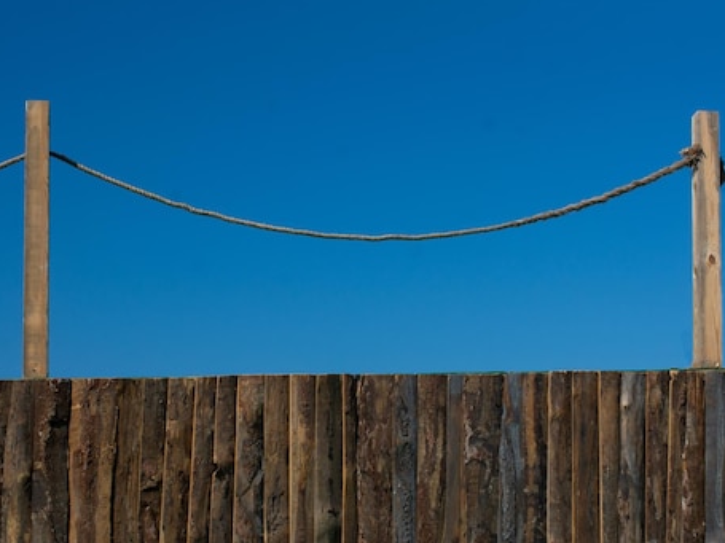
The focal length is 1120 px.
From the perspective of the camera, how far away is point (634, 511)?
17.1 ft

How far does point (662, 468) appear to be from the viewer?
5.23m

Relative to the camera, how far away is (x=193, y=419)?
5.56 meters

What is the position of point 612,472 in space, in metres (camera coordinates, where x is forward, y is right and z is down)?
(5.24, 1.18, 0.95)

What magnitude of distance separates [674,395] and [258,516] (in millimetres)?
2080

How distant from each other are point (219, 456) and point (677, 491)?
87.1 inches

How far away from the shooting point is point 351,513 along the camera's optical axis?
5366 mm

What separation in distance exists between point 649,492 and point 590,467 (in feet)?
0.98

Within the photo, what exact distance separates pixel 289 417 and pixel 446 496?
0.85 meters

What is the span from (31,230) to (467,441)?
2.48 m

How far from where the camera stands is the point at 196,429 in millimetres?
5539

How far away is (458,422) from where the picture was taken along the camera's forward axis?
5.34 m

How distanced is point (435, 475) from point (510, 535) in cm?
45

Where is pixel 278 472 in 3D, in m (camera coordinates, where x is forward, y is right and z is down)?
(5.44, -0.41, 0.98)

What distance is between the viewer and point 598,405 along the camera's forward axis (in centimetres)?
527

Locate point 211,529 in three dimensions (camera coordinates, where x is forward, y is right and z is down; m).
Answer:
(5.48, -0.74, 1.27)

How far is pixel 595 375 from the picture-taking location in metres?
5.31

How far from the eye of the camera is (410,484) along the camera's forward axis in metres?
5.33
